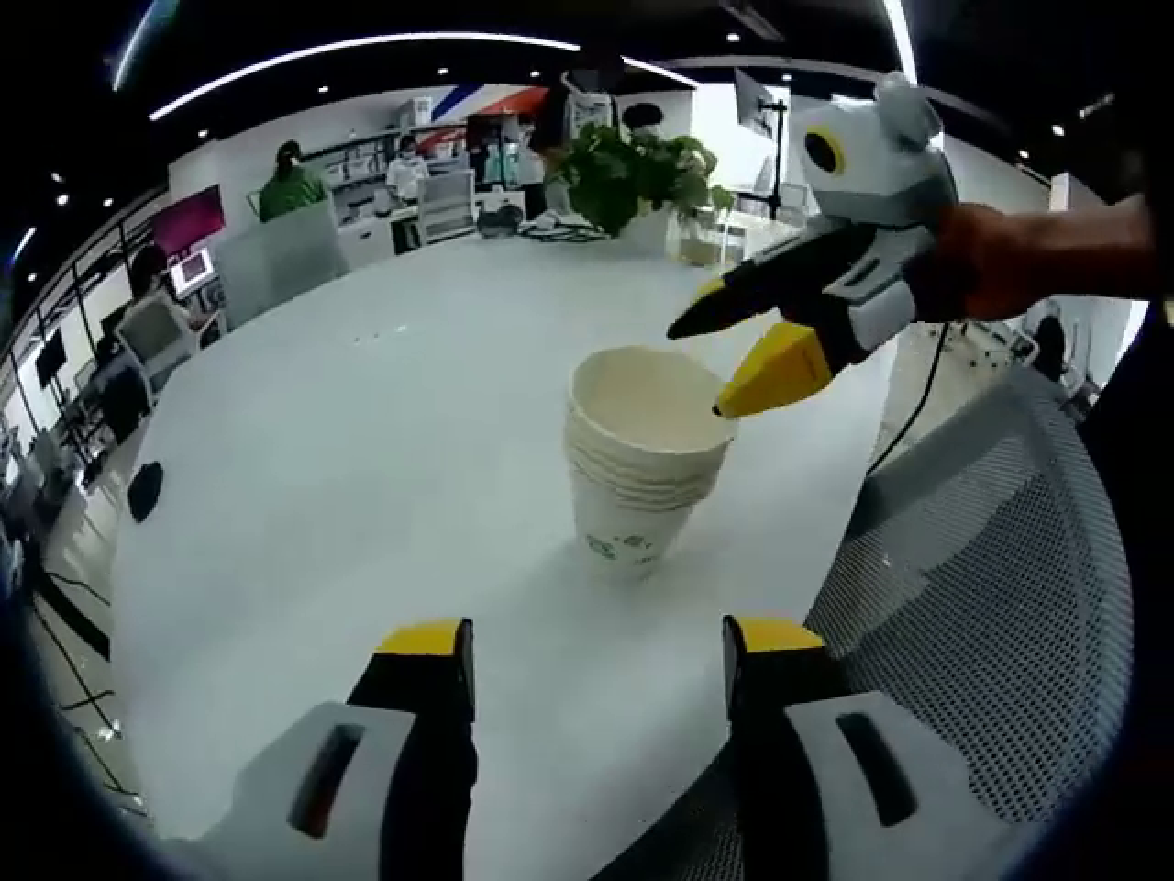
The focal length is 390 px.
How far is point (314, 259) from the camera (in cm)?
91.3
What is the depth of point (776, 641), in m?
0.083
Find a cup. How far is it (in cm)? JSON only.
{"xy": [663, 457], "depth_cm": 14.5}
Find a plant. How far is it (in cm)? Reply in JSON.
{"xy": [617, 178], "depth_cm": 60.2}
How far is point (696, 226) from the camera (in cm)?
68.9
